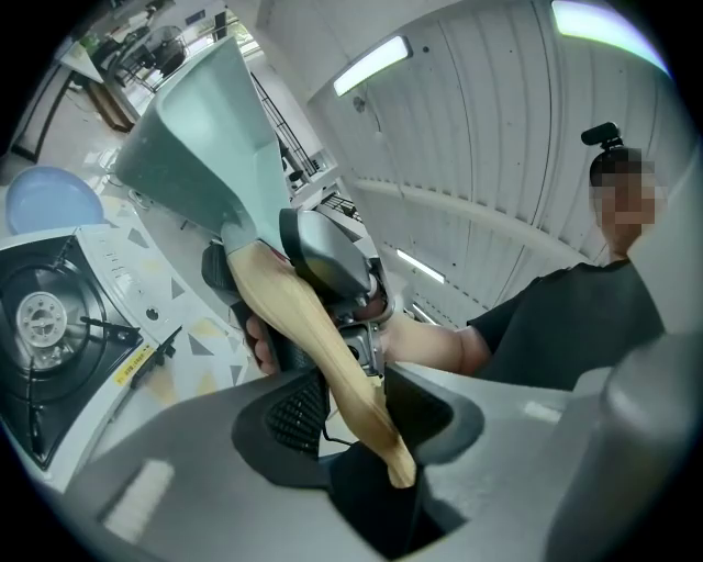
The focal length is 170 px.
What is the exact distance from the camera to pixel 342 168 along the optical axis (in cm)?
307.0

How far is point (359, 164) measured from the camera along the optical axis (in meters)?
2.855

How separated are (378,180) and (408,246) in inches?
65.25

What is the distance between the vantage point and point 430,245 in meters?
3.028

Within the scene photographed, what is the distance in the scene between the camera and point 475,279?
8.253 ft

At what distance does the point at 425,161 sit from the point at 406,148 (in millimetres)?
321

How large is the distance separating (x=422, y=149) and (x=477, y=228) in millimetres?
1212

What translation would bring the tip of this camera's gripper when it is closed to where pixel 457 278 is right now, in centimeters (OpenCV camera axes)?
(201.9, -18.4, 285.6)

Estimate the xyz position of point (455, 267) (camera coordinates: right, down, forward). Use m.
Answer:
(1.874, -0.328, 2.807)

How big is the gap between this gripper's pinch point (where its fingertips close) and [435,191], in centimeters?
253.4

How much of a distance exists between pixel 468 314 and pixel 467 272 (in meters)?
1.408

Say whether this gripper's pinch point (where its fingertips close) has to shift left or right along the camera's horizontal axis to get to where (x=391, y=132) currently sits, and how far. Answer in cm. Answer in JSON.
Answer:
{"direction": "right", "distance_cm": 48.4}

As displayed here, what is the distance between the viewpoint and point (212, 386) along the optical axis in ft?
0.837

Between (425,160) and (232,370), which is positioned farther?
(425,160)

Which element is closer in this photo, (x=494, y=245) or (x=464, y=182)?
(x=464, y=182)

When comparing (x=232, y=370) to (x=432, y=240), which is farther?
(x=432, y=240)

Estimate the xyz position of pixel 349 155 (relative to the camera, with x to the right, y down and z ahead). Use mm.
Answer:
(-90, -2610, 2846)

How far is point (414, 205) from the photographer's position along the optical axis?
2.556 metres

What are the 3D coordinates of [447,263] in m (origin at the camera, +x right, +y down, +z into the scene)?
(1.788, -0.402, 2.936)

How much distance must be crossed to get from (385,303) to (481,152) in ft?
6.406

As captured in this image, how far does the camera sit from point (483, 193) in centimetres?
139.6

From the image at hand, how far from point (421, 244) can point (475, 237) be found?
4.505 ft

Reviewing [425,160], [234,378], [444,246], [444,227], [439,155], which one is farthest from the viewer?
[444,246]

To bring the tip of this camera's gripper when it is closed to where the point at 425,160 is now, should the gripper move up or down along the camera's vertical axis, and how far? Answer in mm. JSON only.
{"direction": "up", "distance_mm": 1613}

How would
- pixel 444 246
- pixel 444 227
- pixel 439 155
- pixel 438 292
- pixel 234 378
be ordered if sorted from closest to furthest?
1. pixel 234 378
2. pixel 439 155
3. pixel 444 227
4. pixel 444 246
5. pixel 438 292

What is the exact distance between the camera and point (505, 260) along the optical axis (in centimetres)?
169.9

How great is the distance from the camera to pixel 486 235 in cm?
175.3
